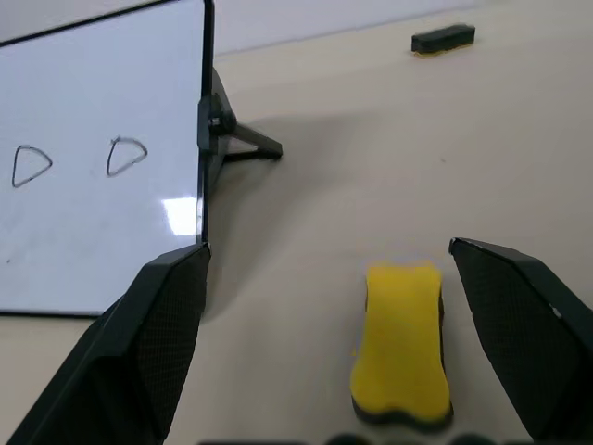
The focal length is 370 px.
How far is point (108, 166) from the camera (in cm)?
23.5
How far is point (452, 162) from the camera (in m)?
0.245
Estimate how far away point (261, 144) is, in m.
0.259
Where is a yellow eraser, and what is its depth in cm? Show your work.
Position in the image: (400, 338)
Opposite edges: (398, 266), (401, 421)
Size in pixels = sqrt((401 - 398)^2 + (421 - 266)^2) = 155 px
Actual size ≈ 6.5 cm
Depth = focal length * actual size / size in pixels = 370 * 6.5 / 155 = 15.5 cm
